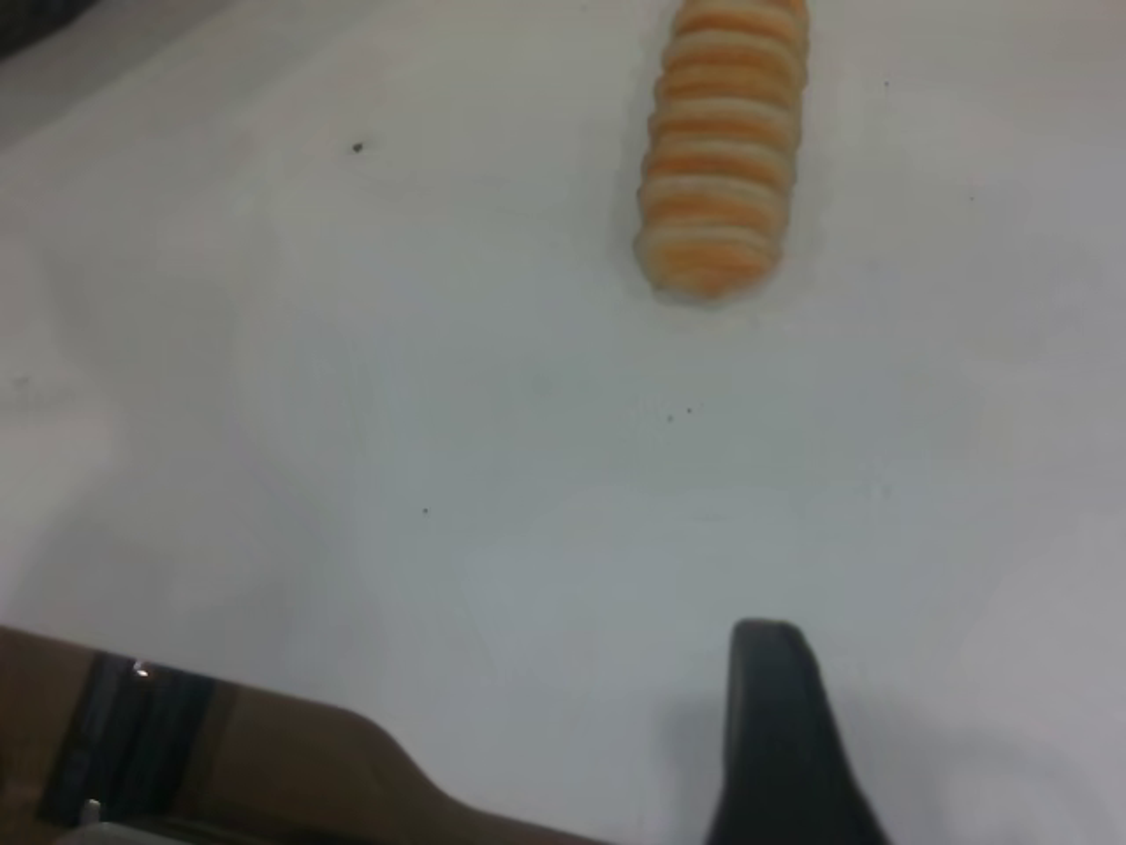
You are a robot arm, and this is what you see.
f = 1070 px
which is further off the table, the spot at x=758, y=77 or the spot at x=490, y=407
The spot at x=758, y=77
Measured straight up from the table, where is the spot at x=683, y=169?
About 3.8 centimeters
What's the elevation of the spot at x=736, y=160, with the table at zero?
About 4.1 centimeters
